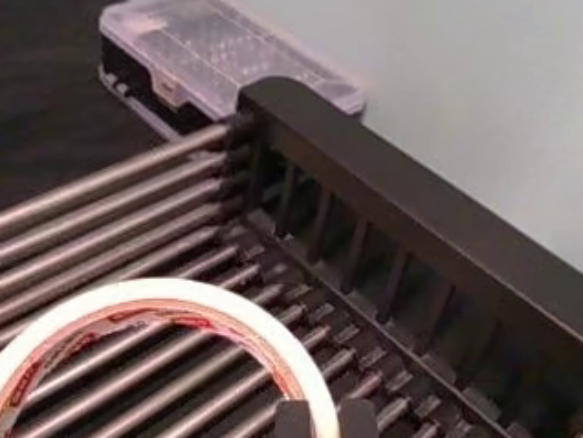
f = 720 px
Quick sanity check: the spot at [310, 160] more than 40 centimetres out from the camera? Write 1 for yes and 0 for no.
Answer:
0
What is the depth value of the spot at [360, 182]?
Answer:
29.5 centimetres
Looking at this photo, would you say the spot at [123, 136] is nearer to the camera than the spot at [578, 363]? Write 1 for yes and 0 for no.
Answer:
0
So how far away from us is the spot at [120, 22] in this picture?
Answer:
44.1 centimetres
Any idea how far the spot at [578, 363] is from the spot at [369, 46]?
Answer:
22.9 centimetres
